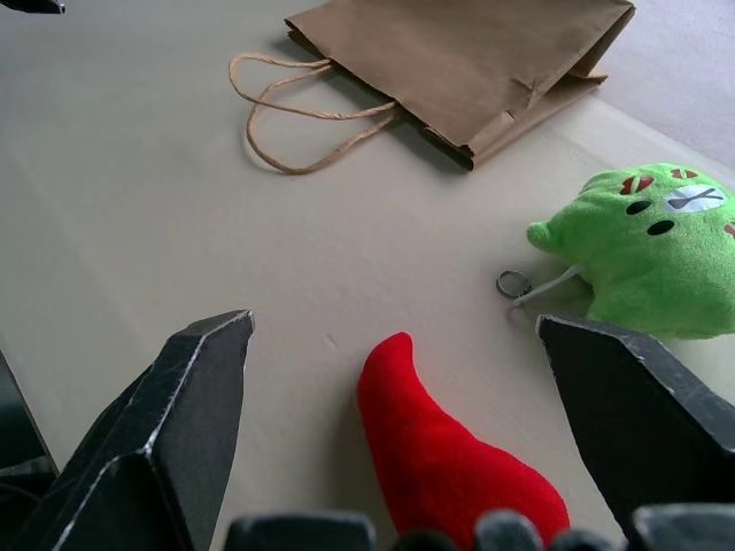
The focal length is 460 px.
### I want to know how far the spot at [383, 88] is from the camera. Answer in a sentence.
From where the picture was taken, the spot at [383, 88] is about 12.5 inches away.

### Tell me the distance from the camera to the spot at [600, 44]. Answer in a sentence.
The distance between the camera and the spot at [600, 44] comes out to 11.9 inches.

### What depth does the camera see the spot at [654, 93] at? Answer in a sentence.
In camera coordinates, the spot at [654, 93] has a depth of 13.1 inches.

